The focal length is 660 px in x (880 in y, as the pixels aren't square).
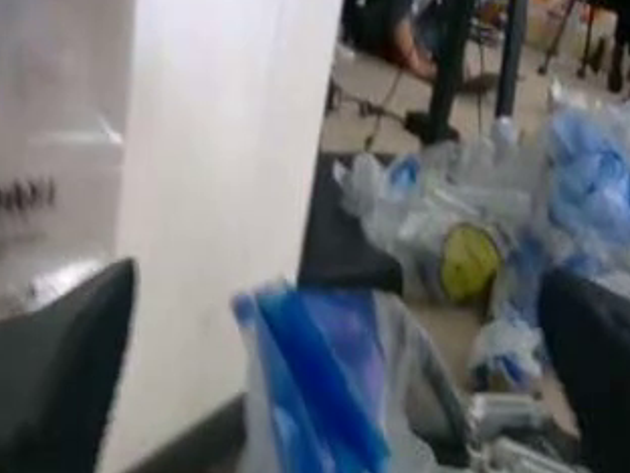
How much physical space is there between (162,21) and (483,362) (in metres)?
0.68

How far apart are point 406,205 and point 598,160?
315 millimetres

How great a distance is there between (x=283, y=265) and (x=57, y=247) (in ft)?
1.19

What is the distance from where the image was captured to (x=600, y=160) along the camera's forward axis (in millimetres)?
1081

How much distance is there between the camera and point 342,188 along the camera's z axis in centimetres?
132.1

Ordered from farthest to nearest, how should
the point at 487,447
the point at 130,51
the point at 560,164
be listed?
the point at 560,164 → the point at 130,51 → the point at 487,447

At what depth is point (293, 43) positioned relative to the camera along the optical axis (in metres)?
0.71

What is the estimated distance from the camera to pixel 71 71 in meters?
0.45

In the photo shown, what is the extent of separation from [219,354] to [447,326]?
558mm

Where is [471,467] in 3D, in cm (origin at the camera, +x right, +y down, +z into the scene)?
(7.1, 7.9, 29.8)

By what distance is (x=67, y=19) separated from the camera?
43.3cm

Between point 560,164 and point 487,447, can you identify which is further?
point 560,164

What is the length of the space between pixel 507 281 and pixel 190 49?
2.561 feet

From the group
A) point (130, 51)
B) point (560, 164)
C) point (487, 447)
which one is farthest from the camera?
point (560, 164)

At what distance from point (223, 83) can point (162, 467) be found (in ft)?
1.05

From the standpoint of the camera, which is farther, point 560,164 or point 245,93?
point 560,164

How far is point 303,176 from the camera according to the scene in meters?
0.80

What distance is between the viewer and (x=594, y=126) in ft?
3.66

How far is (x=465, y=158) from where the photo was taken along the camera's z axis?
1258mm

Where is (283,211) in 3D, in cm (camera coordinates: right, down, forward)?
(-3.8, -2.1, 78.0)

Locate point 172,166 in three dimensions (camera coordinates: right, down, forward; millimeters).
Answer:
(-130, -47, 599)

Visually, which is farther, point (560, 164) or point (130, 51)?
point (560, 164)

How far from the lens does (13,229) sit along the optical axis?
45.8 centimetres
